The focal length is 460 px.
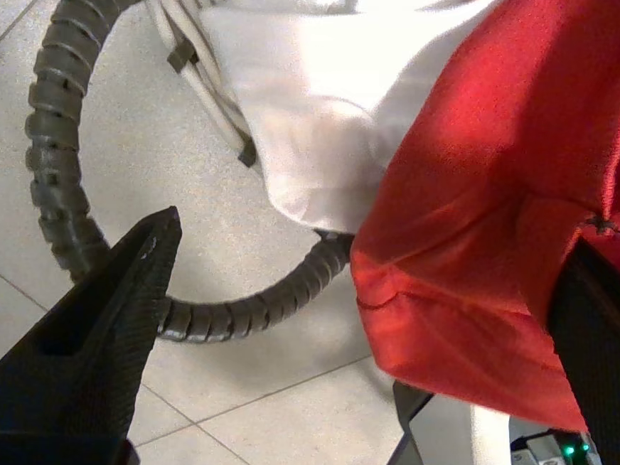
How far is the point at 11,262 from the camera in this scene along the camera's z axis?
0.60 meters

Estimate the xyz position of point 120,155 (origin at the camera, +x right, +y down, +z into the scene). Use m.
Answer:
(-0.209, -0.084, 0.507)

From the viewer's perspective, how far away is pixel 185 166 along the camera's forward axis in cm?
51.2

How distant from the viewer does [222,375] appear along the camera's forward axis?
2.336 feet

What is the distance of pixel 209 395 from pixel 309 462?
26.0 centimetres

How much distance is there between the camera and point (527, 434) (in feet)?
1.33

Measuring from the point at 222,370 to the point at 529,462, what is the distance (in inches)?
17.44

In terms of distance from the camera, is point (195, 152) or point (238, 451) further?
point (238, 451)

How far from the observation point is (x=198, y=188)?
1.728 ft

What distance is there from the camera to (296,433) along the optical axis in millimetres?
796

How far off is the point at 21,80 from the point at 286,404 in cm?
57.7

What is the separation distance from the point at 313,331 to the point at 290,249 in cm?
14.6

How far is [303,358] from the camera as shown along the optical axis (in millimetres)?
685

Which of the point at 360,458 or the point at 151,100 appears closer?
the point at 151,100

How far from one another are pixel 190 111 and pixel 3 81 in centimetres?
18.8

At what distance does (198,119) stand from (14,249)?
0.32 metres

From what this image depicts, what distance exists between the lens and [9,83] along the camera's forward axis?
0.47 metres

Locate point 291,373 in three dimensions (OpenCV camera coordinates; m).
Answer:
(-0.029, 0.218, 0.705)

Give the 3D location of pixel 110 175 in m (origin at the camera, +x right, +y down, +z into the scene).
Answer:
(-0.226, -0.064, 0.520)

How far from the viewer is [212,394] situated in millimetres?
738

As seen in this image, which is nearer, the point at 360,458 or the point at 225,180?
the point at 225,180
